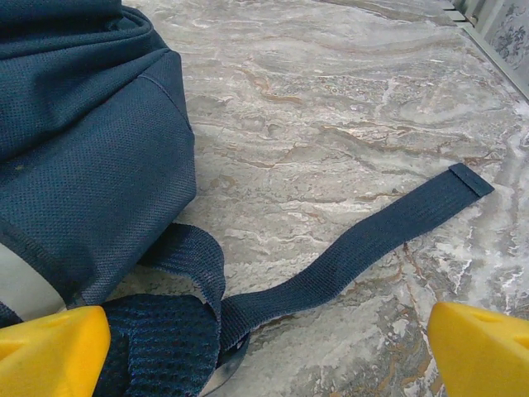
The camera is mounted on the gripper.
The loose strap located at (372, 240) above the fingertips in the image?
Yes.
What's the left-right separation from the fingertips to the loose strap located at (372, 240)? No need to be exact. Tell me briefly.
Something like 5 centimeters to the right.
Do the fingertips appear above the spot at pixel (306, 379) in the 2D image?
Yes.
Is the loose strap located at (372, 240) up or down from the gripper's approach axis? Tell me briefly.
Move the gripper down.
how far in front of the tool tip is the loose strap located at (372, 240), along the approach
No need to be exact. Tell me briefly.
Estimated 7 centimeters.
